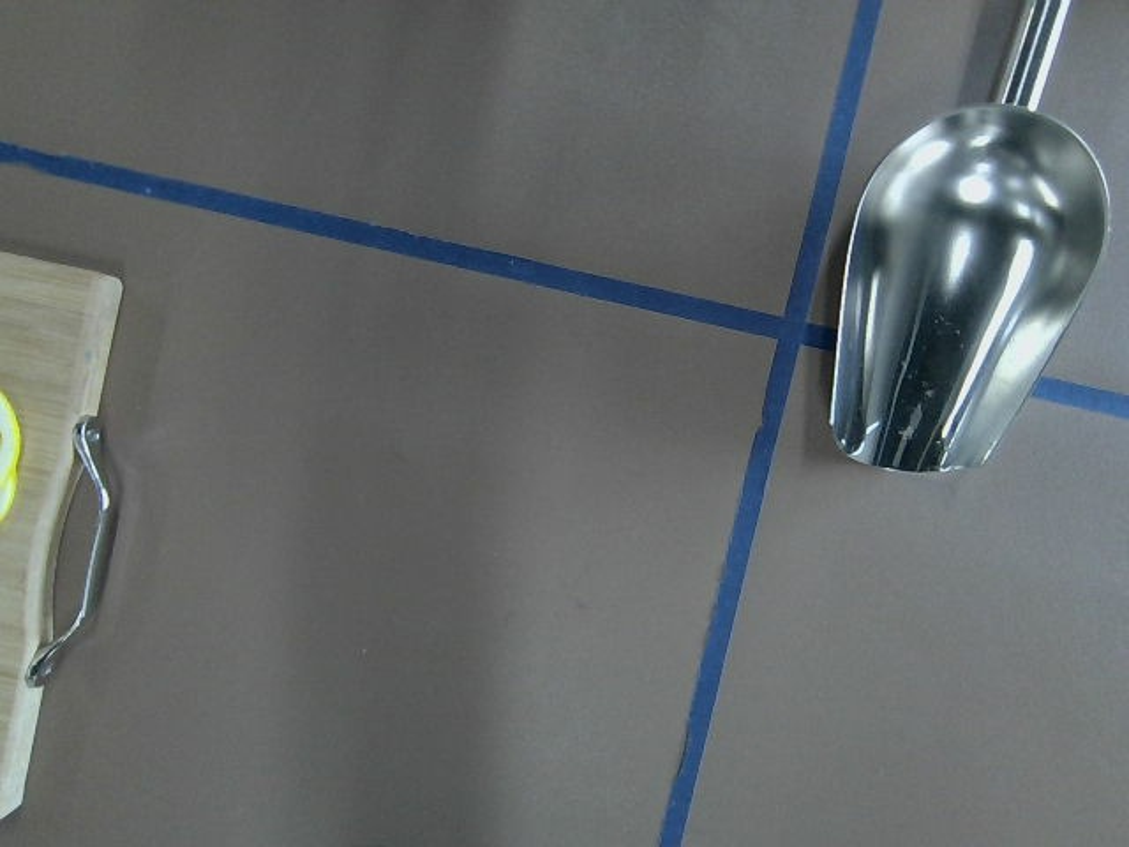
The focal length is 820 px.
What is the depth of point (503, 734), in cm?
36.3
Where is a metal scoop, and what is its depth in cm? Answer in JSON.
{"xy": [962, 284], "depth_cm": 32.2}
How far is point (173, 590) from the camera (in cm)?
36.1
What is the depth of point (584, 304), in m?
0.36
